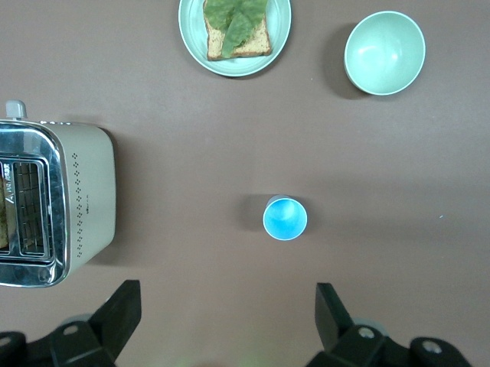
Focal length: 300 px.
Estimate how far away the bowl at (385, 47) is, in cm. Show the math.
Real size ≈ 13.3 cm
Opposite edges: (344, 53), (425, 53)
Size in the image = 425 - 344 = 81 px
Distance = focal length * real size / size in the image = 300 * 13.3 / 81 = 49.3 cm
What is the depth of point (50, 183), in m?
0.42
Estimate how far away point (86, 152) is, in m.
0.48
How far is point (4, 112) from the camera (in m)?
0.58
